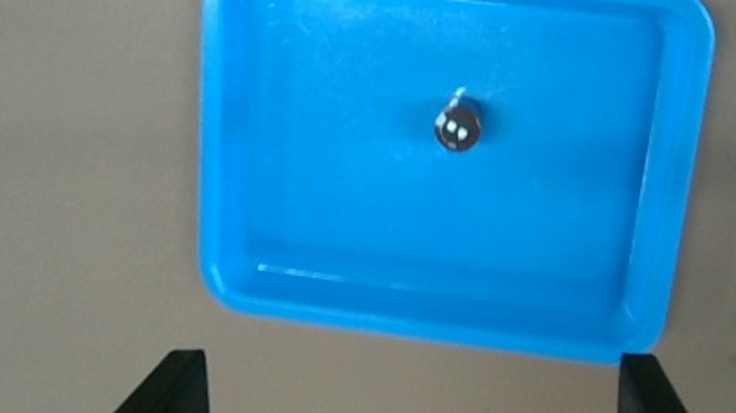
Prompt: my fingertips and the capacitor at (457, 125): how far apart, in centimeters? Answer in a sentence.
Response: The gap between the jaw tips and the capacitor at (457, 125) is about 29.0 cm.

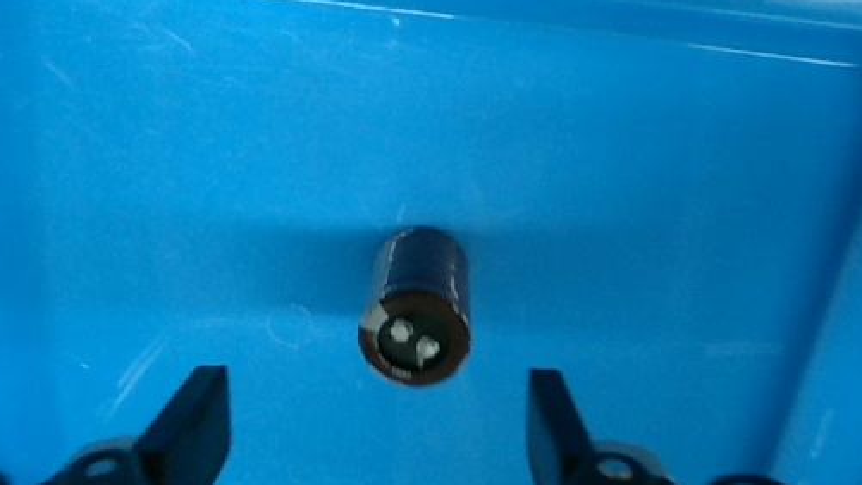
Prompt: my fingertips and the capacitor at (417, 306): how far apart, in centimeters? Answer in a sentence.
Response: The gap between the jaw tips and the capacitor at (417, 306) is about 2.9 cm.

